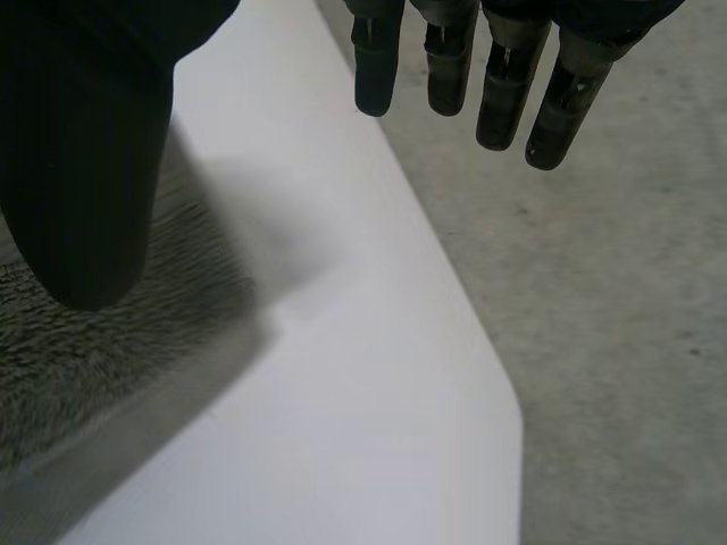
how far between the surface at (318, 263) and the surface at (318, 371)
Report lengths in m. 0.074
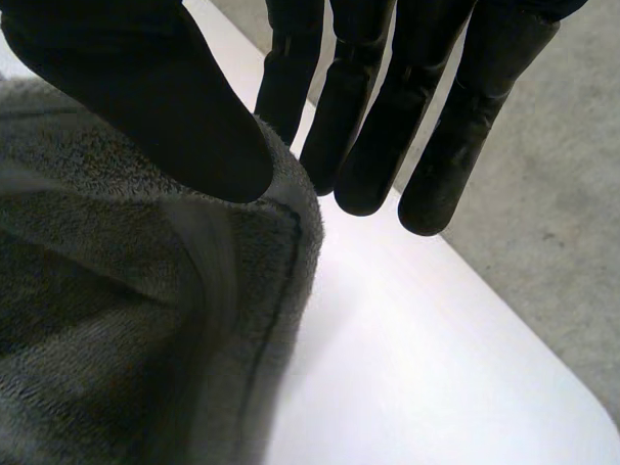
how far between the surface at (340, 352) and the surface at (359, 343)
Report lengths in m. 0.026
